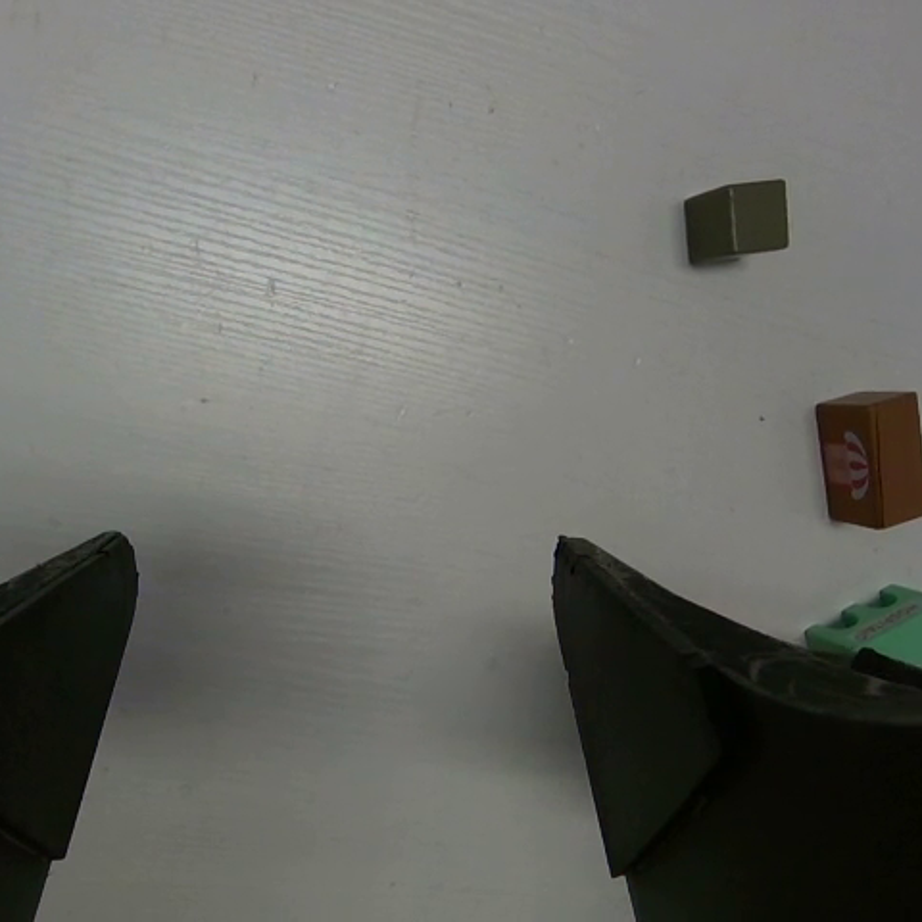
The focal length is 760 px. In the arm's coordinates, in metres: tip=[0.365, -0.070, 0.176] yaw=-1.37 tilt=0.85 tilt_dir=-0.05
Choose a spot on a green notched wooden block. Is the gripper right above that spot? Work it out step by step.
Green notched wooden block: at (738, 219)
Where the gripper would land: (251, 484)
Gap right in the picture ~ 0.199 m
Gap up in the picture ~ 0.110 m
Picture right, in the arm's axes = (cos(yaw), sin(yaw)) = (cos(-1.37), sin(-1.37)) = (0.199, -0.980)
Picture up, in the arm's axes = (-sin(yaw), cos(yaw)) = (0.980, 0.199)
Move = gap right * picture right + gap up * picture up = 0.199 * (0.199, -0.980) + 0.110 * (0.980, 0.199) = (0.147, -0.173) m
Target = tip + move = (0.365, -0.070) + (0.147, -0.173) = (0.512, -0.243) m
Length of the move = sqrt(0.147**2 + (-0.173)**2) = 0.227 m
Lined up (within 0.02 m)? 0.227 >= 0.02, so no
